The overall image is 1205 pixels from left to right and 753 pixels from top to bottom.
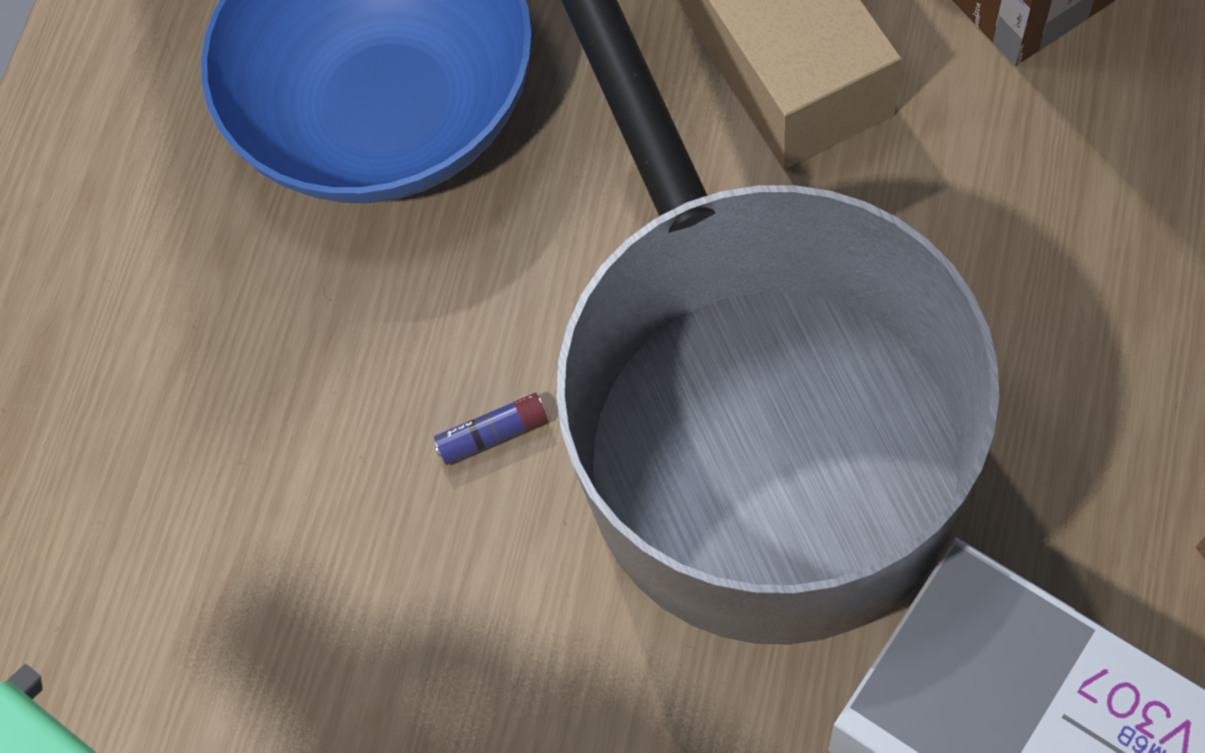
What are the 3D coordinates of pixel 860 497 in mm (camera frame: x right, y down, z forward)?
(111, 52, 705)

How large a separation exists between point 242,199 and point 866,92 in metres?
0.303

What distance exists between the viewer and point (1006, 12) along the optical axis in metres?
0.759

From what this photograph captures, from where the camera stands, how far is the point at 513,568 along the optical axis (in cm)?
71.1

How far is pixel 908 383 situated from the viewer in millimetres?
722

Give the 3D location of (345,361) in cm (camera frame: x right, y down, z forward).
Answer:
(-11.9, -0.7, 75.6)

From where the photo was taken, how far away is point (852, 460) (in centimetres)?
71.1

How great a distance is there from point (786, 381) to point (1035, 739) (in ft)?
0.645

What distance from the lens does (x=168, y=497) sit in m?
0.739

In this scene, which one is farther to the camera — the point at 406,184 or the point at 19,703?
the point at 406,184

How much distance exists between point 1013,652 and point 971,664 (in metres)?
0.017

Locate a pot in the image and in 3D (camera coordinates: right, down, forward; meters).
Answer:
(767, 389), at (0.074, 0.006, 0.728)

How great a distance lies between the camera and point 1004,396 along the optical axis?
2.363 ft

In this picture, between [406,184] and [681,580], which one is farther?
[406,184]

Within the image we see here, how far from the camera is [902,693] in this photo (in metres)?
0.616

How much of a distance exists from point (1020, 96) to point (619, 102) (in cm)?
21.7

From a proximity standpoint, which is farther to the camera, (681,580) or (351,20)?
(351,20)

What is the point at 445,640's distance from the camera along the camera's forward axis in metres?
0.702
